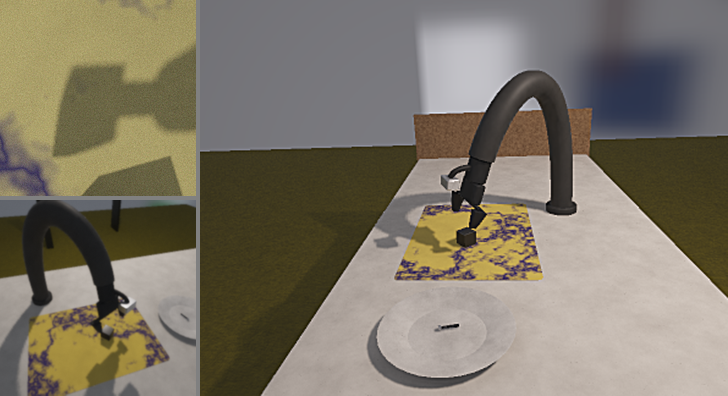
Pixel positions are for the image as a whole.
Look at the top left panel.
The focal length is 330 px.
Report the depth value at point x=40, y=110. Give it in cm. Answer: I'd estimate 16.0cm.
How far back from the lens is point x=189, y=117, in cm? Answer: Depth: 17.0cm.
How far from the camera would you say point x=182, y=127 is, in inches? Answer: It's 6.6in away.
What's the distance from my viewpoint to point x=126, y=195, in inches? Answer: Somewhere near 6.2in.
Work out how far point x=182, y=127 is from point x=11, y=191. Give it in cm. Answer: Roughly 8.9cm.
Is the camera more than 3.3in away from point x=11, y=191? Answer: yes
